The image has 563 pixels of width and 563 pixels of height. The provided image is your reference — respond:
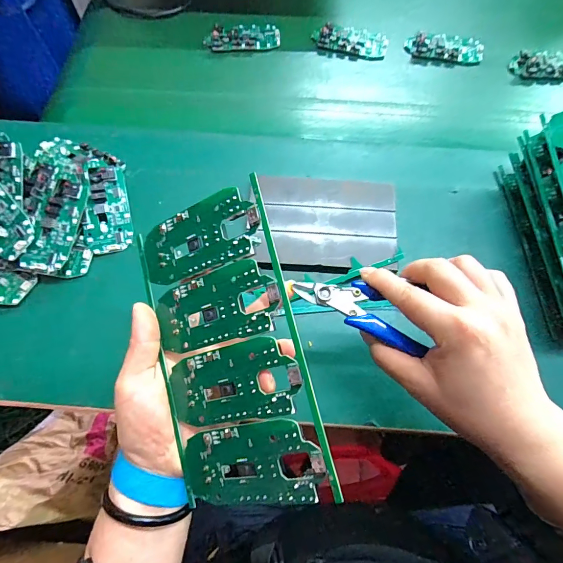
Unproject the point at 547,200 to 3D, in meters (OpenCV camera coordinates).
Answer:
(0.245, -0.075, 0.334)

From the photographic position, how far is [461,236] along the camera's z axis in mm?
371

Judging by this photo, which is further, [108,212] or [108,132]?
[108,132]

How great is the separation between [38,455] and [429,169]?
0.588 m

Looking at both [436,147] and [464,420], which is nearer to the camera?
[464,420]

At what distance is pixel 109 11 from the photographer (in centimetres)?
49.1

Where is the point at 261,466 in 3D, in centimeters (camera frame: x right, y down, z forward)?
(-1.2, 10.9, 21.4)

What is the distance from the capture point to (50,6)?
0.620 m

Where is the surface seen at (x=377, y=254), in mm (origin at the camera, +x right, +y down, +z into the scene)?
(93, -26, 350)

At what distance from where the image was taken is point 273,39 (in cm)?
47.0

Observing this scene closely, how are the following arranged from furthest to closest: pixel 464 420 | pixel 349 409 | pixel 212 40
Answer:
pixel 212 40 > pixel 349 409 > pixel 464 420

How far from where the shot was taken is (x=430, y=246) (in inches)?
14.34

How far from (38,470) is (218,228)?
0.463 metres

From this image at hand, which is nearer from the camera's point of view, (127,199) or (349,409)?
(349,409)

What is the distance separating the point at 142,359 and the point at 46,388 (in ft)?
0.467

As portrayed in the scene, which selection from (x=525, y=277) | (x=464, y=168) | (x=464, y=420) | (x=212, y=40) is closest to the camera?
(x=464, y=420)

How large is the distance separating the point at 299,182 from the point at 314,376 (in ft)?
0.656

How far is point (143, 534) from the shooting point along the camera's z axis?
0.235 m

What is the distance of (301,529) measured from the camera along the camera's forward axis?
37.6cm

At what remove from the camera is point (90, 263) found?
0.349 meters

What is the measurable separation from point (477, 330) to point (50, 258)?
13.79 inches

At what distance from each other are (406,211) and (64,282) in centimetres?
34.1

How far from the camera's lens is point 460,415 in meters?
0.212
